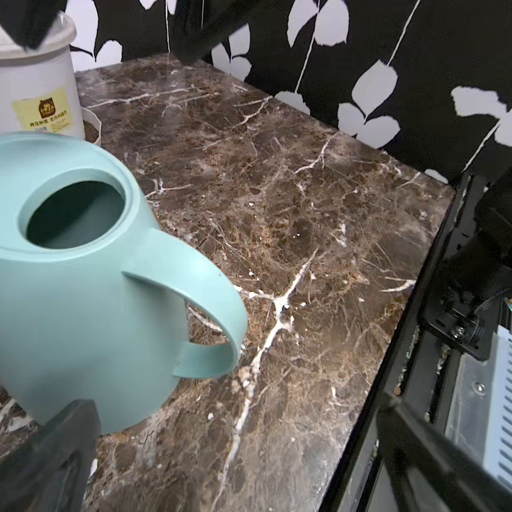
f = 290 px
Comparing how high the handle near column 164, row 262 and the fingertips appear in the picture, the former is higher.
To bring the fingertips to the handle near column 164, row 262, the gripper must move 3.6 centimetres to the left, 1.7 centimetres up and 6.3 centimetres forward.
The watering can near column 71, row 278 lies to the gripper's left.
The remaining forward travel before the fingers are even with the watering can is 4.3 centimetres.
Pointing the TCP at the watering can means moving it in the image up.
